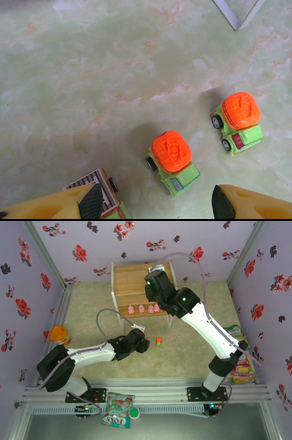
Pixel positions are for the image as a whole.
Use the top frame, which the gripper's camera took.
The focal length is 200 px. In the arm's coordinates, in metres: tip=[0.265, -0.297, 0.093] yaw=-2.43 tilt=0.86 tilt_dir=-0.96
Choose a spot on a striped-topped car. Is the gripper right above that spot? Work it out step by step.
Striped-topped car: at (109, 192)
Going straight down, the gripper lands at: (147, 185)
Error right in the image ≈ -0.027 m
Error up in the image ≈ -0.006 m
Image right, in the arm's axes = (cos(yaw), sin(yaw)) = (cos(-2.43), sin(-2.43)) = (-0.757, -0.653)
Image up, in the arm's axes = (-sin(yaw), cos(yaw)) = (0.653, -0.757)
Move = error right × image right + error up × image up = -0.027 × (-0.757, -0.653) + (-0.006) × (0.653, -0.757) = (0.017, 0.022) m
New position = tip + move = (0.265, -0.297) + (0.017, 0.022) = (0.282, -0.275) m
Distance to move = √(0.017² + 0.022²) = 0.028 m
Lined up (within 0.02 m)? 0.028 ≥ 0.02, so no
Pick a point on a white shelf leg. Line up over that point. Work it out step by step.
White shelf leg: at (229, 14)
Going straight down, the gripper lands at: (147, 185)
Error right in the image ≈ 0.091 m
Error up in the image ≈ 0.192 m
Image right, in the arm's axes = (cos(yaw), sin(yaw)) = (cos(-2.43), sin(-2.43)) = (-0.757, -0.653)
Image up, in the arm's axes = (-sin(yaw), cos(yaw)) = (0.653, -0.757)
Move = error right × image right + error up × image up = 0.091 × (-0.757, -0.653) + 0.192 × (0.653, -0.757) = (0.056, -0.205) m
New position = tip + move = (0.265, -0.297) + (0.056, -0.205) = (0.321, -0.502) m
Distance to move = √(0.056² + (-0.205)²) = 0.213 m
Lined up already (within 0.02 m)? 0.213 ≥ 0.02, so no
